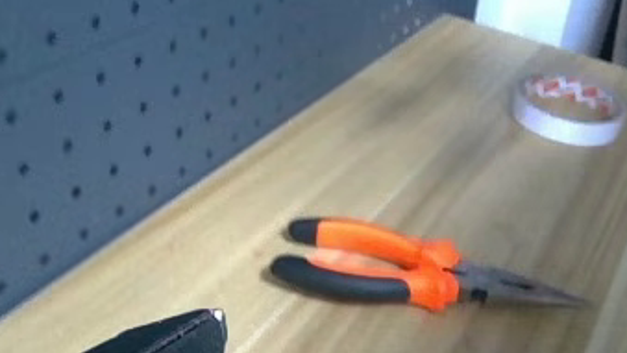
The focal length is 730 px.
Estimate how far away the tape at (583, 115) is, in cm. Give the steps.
Physical size ≈ 7.9 cm
Edges: (514, 97), (621, 125)
Size in pixels = √((621 - 514)² + (125 - 97)²) = 111 px
Distance = focal length · physical size / size in pixels = 730 · 7.9 / 111 = 52.0 cm
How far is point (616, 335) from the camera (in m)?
0.354
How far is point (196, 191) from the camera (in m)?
0.398
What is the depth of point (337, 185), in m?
0.422
